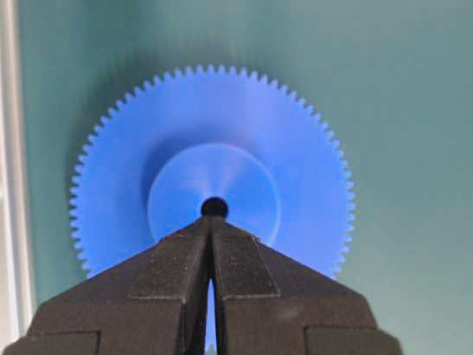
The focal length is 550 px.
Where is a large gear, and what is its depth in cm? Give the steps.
Position in the image: (305, 164)
Edge pixels: (75, 170), (349, 171)
Apparent span = √((349 - 75)² + (171 - 170)²) = 274 px
Real span ≈ 12.3 cm
Distance from the camera = focal length · real span / apparent span = 550 · 12.3 / 274 = 24.7 cm
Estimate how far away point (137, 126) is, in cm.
24.5
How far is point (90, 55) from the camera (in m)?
0.256
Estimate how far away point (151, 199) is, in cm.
23.6
